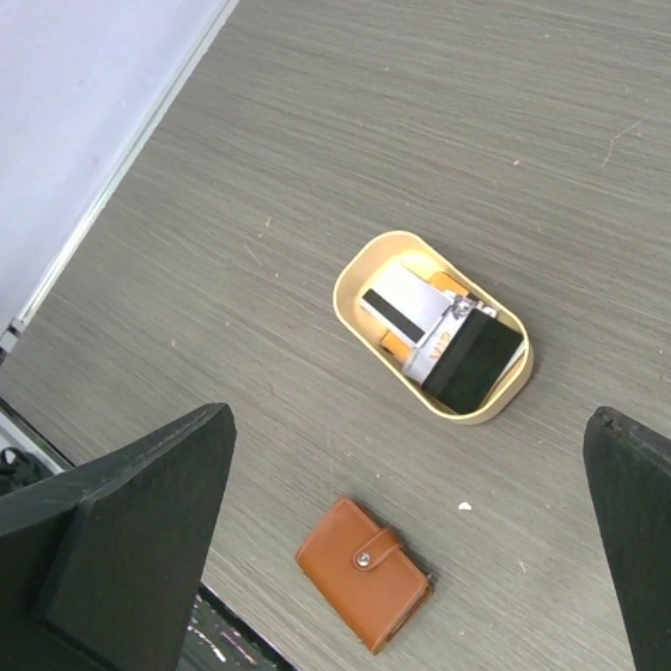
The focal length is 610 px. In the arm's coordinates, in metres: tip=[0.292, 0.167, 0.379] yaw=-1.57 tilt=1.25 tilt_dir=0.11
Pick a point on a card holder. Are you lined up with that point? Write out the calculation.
Card holder: pixel (363, 573)
Going straight down, the gripper lands at: (563, 524)
Error right in the picture ~ -0.157 m
Error up in the picture ~ -0.035 m
Picture right, in the arm's axes = (cos(yaw), sin(yaw)) = (cos(-1.57), sin(-1.57)) = (0.001, -1.000)
Picture up, in the arm's axes = (-sin(yaw), cos(yaw)) = (1.000, 0.001)
Move = error right * picture right + error up * picture up = -0.157 * (0.001, -1.000) + (-0.035) * (1.000, 0.001) = (-0.035, 0.157) m
Goal = tip + move = (0.292, 0.167) + (-0.035, 0.157) = (0.257, 0.324) m
Length of the move = sqrt((-0.035)**2 + 0.157**2) = 0.161 m
Lined up (within 0.02 m)? 0.161 >= 0.02, so no
